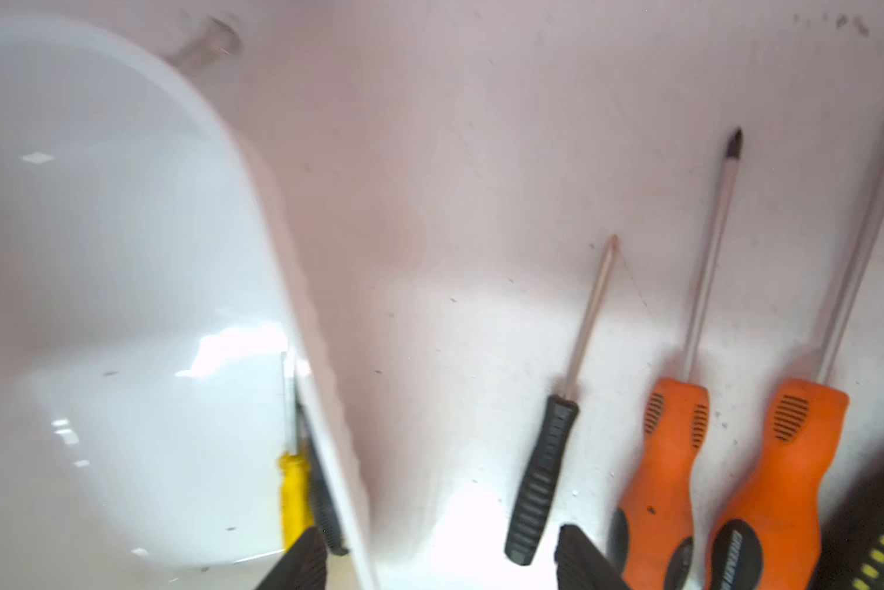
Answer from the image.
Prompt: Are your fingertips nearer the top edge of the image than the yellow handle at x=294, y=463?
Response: No

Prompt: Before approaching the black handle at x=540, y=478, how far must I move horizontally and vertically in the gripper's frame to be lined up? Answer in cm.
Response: Right: 3.8 centimeters and down: 4.6 centimeters

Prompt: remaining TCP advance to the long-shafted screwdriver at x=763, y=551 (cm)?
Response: About 3.1 centimeters

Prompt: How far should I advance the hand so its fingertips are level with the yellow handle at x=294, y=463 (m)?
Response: About 0.084 meters

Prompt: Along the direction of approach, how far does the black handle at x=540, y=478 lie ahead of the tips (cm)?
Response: About 6.4 centimeters

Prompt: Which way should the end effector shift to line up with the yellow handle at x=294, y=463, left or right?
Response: Left

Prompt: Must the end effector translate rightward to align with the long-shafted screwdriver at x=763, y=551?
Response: Yes

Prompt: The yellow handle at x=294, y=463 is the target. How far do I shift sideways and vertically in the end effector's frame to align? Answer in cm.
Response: Left: 7.9 centimeters and down: 5.9 centimeters

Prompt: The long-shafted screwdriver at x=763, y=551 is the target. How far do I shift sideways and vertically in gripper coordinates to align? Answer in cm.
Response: Right: 11.2 centimeters and down: 4.5 centimeters

